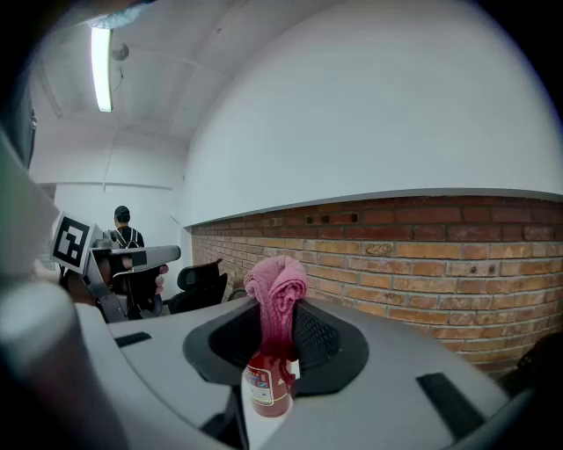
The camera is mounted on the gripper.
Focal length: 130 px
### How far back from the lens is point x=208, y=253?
Roughly 154.3 centimetres

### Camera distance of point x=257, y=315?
Roughly 9.3 centimetres

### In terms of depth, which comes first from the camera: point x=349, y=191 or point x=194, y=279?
Point x=349, y=191

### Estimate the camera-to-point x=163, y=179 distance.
Roughly 189.8 centimetres

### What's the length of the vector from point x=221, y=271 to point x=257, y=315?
Roughly 134.4 centimetres

